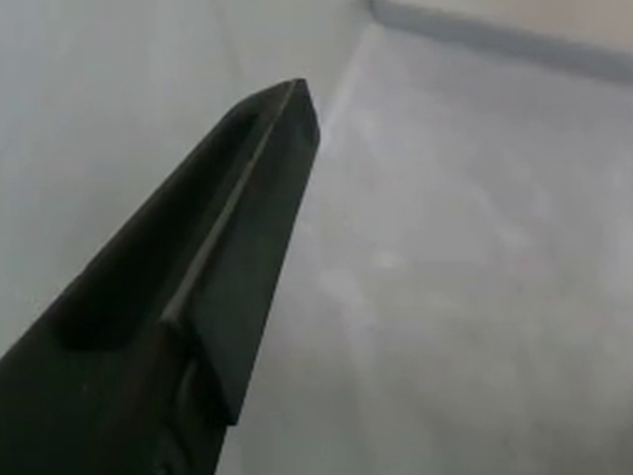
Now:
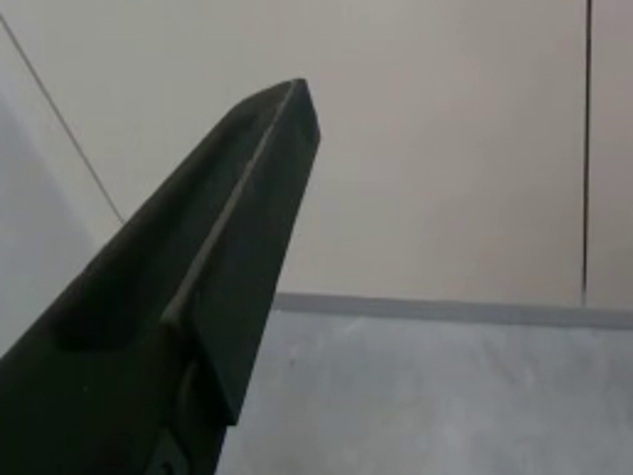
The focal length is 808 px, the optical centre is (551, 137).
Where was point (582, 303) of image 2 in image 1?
out of view
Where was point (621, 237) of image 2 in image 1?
out of view
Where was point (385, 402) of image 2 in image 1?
[562, 143]
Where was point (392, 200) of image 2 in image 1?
out of view
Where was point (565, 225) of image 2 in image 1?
out of view
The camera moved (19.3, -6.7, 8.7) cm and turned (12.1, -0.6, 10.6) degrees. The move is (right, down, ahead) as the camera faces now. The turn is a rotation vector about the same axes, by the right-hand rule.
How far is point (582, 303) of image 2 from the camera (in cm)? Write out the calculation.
In image 1: out of view, so can't triangulate
Depth by eye ≈ 68.2 cm
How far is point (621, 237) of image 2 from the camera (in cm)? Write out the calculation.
In image 1: out of view, so can't triangulate
Depth by eye ≈ 62.1 cm
